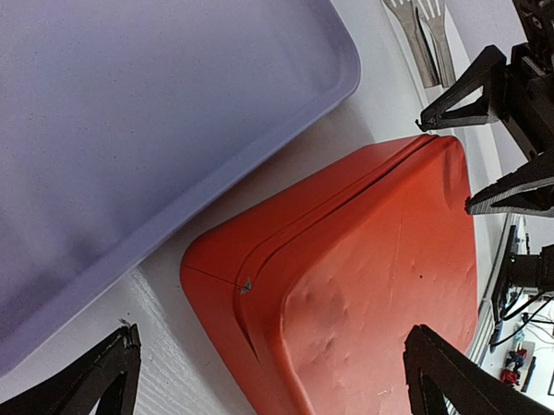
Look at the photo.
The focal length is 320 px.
how much to move the arm left or right and up or down so it lines up with the pale lilac tray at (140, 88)
Measure in cm. Answer in JSON. Use signs: + is right and up.
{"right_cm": -6.2, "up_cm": 7.3}

Need the left-right offset of the orange box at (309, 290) wrt the fingertips. Measure in cm. Answer in JSON. Positive means right.
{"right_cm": 1.2}

In the wrist camera, up or down from the end effector centerline, how far is the orange box, in cm? Answer in JSON. Count up as positive.
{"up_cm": 1.4}

